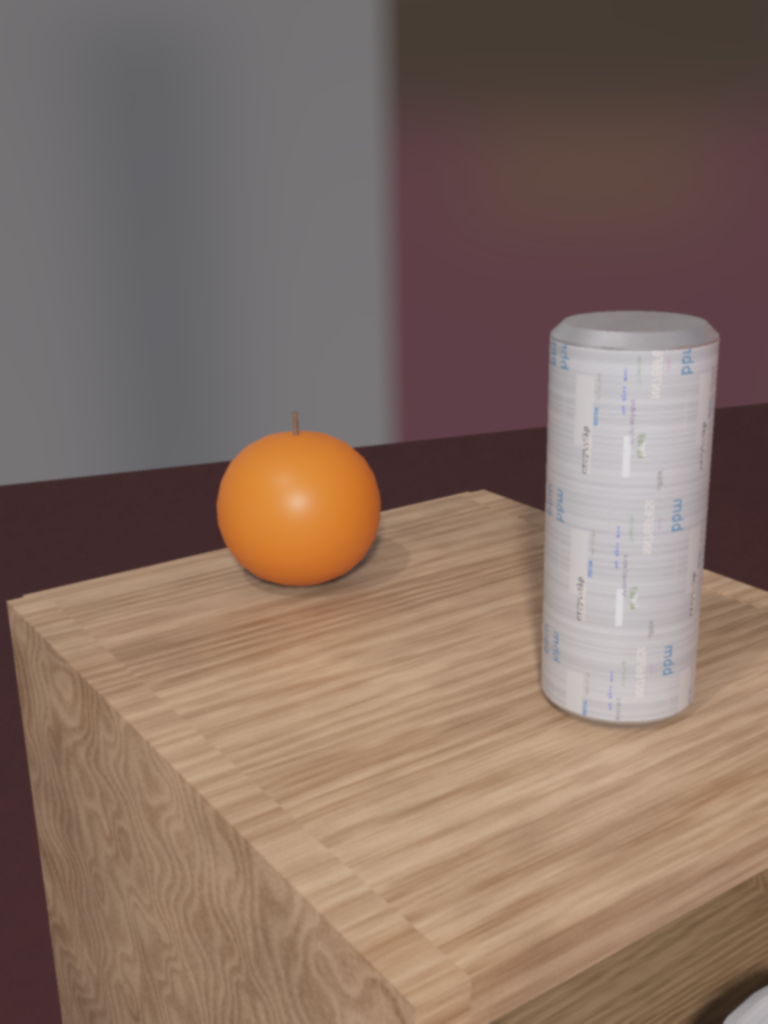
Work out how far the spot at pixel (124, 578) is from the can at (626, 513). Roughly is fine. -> Measured in 3D, the distance from the spot at pixel (124, 578) to the can at (626, 513) is 26 centimetres.
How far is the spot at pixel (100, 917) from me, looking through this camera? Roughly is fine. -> The range from the camera to the spot at pixel (100, 917) is 48 centimetres.
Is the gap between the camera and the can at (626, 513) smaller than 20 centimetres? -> No
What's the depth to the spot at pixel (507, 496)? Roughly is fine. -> From the viewpoint of this photo, the spot at pixel (507, 496) is 450 centimetres away.
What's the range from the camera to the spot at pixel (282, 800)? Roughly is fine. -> The spot at pixel (282, 800) appears at a camera distance of 35 centimetres.
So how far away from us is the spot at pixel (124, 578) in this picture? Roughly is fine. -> The camera sees the spot at pixel (124, 578) at a depth of 53 centimetres.
